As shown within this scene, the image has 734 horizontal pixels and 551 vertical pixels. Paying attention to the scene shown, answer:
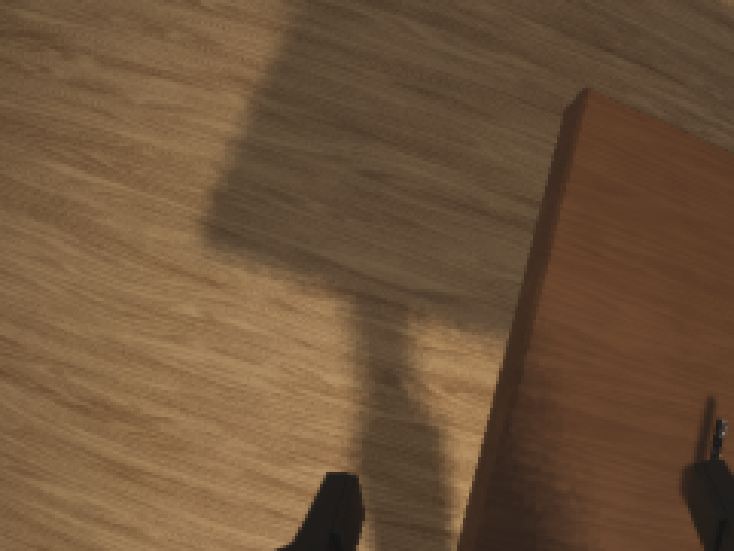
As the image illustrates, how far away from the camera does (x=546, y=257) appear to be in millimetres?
259

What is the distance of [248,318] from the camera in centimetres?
92.1

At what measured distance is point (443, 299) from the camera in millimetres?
948

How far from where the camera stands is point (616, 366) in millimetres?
250

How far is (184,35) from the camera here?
1005 millimetres
